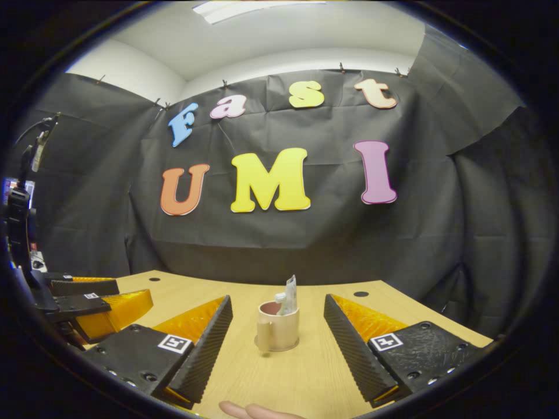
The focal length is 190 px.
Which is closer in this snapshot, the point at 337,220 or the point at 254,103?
the point at 337,220

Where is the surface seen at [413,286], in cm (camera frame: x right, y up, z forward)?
(54.7, -35.3, 55.2)

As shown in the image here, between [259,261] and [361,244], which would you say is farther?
[259,261]

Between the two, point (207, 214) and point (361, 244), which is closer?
point (361, 244)

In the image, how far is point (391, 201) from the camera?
2.074ft

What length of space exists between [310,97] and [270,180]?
24.38 inches

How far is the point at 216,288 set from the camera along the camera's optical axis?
639 millimetres

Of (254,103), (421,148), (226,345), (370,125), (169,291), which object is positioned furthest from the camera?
(254,103)

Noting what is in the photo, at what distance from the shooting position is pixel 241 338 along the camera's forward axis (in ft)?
0.994

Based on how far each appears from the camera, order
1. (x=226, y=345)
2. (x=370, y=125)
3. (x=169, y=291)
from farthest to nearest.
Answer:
(x=370, y=125)
(x=169, y=291)
(x=226, y=345)

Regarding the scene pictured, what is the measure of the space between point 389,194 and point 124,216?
4.984 ft

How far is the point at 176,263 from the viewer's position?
0.832 metres

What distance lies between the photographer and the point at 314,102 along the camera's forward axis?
33.87 inches

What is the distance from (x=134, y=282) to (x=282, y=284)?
0.651 metres

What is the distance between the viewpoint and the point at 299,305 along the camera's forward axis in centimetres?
49.1

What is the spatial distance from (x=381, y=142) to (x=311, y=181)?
37.3cm

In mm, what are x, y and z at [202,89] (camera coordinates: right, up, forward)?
(-649, 1151, 1156)

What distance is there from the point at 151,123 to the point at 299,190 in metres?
1.390

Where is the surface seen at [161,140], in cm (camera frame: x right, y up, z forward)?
(-84.2, 56.6, 105.1)

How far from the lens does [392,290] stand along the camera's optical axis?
1.666 ft

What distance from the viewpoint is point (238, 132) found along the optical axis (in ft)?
3.002

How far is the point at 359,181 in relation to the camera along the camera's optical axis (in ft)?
2.253

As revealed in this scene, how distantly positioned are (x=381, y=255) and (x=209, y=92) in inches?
62.30
